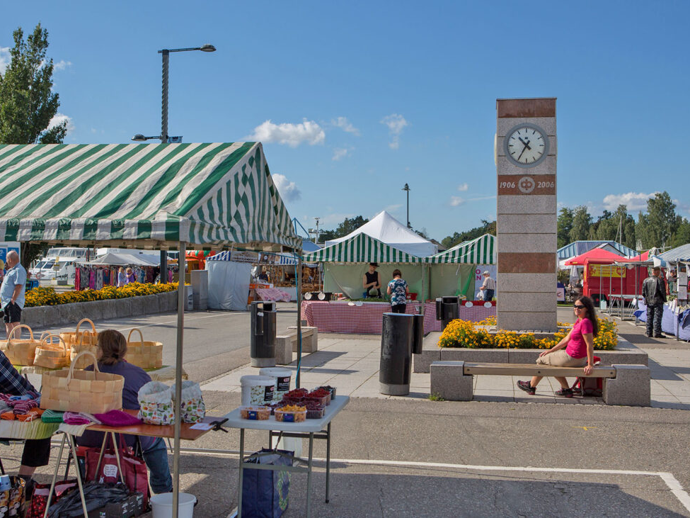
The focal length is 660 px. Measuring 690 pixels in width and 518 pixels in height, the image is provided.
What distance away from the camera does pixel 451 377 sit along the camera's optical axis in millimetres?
9018

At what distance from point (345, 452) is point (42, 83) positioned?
24.1 metres

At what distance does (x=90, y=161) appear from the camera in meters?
5.98

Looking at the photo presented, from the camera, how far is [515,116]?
40.3ft

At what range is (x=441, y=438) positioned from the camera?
7072 millimetres

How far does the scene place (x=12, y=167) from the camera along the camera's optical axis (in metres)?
6.20

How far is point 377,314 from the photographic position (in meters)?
18.0

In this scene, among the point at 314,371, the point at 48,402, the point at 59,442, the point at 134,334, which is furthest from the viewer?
the point at 134,334

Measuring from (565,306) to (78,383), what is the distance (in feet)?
96.2

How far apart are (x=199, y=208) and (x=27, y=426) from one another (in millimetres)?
1834

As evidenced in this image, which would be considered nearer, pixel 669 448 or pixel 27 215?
pixel 27 215

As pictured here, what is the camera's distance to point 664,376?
11.1m

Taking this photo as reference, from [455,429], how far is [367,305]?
34.7ft

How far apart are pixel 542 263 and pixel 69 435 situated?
9.34 meters

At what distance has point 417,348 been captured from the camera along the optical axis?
1042cm

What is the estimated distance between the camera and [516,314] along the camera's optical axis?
1188 cm

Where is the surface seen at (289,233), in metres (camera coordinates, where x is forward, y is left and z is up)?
(7.61, 0.64, 0.30)

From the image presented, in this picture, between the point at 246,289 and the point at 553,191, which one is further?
the point at 246,289

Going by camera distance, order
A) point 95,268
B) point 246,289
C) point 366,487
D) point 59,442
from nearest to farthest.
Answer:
point 366,487
point 59,442
point 246,289
point 95,268

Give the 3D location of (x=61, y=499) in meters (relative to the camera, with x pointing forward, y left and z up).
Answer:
(4.38, 1.90, -1.61)

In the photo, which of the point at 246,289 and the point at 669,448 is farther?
the point at 246,289

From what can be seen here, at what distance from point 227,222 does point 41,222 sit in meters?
1.38

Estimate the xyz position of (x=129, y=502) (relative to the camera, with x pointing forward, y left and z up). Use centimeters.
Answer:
(449, 148, -166)
